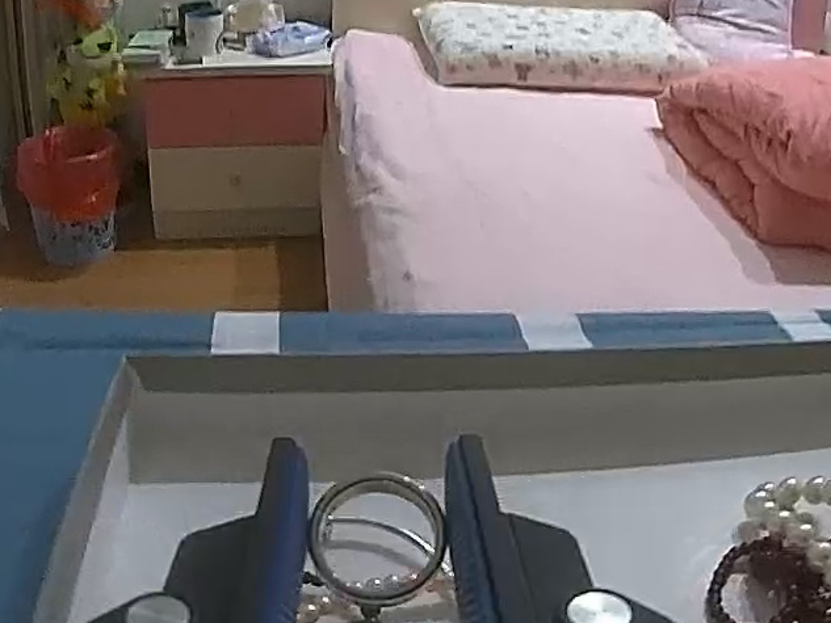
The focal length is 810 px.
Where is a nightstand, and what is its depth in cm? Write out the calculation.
Position in the image: (231, 123)
Edge pixels: (235, 51), (240, 236)
Span in pixels = sqrt((240 - 235)^2 + (236 - 51)^2) = 185 px
Actual span: about 45.2 cm
Depth = focal length * actual span / span in pixels = 810 * 45.2 / 185 = 197.9 cm
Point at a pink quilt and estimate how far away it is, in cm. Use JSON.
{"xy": [464, 196], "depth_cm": 121.0}
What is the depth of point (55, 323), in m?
0.33
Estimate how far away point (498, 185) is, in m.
1.25
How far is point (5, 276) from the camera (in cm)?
179.7
